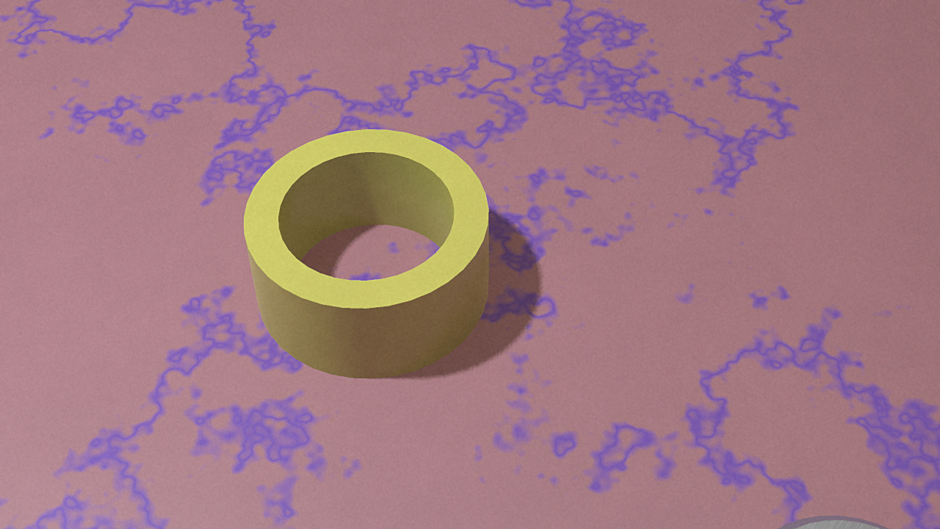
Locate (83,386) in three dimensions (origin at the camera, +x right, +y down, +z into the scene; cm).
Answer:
(-16.7, 5.3, 59.6)

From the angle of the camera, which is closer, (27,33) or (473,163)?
(473,163)

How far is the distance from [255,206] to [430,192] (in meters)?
0.080

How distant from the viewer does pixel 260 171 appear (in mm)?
681

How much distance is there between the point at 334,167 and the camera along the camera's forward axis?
2.042 feet

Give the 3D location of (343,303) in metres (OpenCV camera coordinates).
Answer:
(-0.052, 0.016, 0.563)

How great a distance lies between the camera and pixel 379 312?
0.564 m

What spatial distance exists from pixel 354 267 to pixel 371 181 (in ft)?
0.133

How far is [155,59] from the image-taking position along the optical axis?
29.00 inches

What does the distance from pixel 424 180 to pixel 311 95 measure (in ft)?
0.409

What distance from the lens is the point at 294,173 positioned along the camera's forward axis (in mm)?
612

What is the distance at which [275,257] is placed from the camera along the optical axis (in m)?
0.579

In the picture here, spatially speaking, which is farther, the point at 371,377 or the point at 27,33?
the point at 27,33

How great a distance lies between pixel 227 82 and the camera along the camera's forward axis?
0.724 meters

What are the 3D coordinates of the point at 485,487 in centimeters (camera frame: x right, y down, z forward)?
(0.6, 9.1, 56.0)

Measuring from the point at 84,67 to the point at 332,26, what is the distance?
0.134 meters

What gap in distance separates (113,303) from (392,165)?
141mm

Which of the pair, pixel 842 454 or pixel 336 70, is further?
pixel 336 70

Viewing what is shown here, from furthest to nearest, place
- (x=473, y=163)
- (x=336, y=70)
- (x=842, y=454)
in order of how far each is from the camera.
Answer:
1. (x=336, y=70)
2. (x=473, y=163)
3. (x=842, y=454)

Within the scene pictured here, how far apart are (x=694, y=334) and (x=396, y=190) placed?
151 mm

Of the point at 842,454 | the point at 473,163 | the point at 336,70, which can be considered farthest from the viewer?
the point at 336,70

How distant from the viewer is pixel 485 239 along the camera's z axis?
59.1cm

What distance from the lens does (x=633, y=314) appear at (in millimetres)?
619
